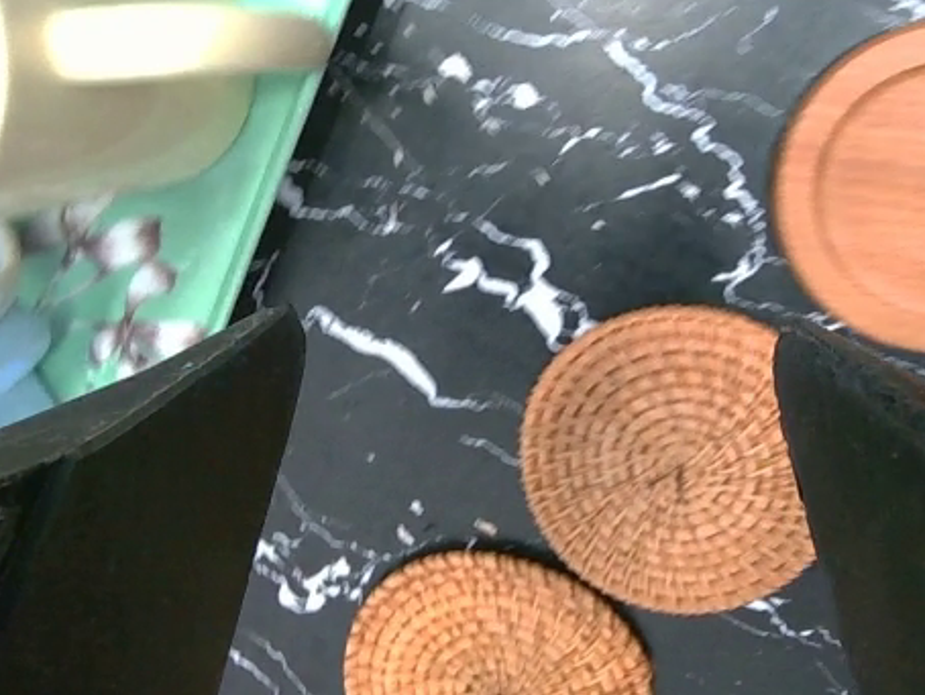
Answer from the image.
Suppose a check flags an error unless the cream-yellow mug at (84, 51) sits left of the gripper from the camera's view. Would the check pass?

yes

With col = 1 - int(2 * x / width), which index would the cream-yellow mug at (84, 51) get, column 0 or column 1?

column 1

